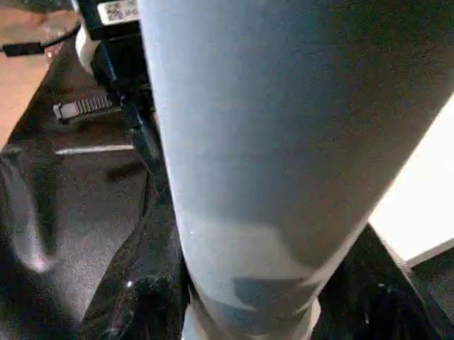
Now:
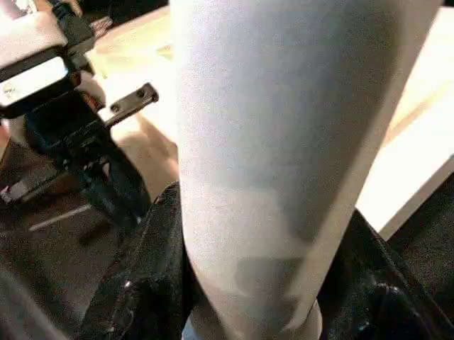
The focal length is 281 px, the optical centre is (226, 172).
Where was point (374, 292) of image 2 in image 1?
on the gripper
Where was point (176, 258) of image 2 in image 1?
on the gripper
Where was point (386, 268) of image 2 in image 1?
on the gripper
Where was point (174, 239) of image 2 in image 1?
on the gripper
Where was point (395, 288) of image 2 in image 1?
on the gripper
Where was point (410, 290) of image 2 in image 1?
on the gripper
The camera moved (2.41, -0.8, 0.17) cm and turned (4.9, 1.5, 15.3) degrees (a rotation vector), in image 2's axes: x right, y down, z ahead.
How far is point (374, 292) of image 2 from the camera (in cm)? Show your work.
In image 1: it moves with the camera, so can't triangulate
Estimated depth ≈ 6.1 cm
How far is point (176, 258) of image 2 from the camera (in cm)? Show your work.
In image 1: it moves with the camera, so can't triangulate
Estimated depth ≈ 6.5 cm
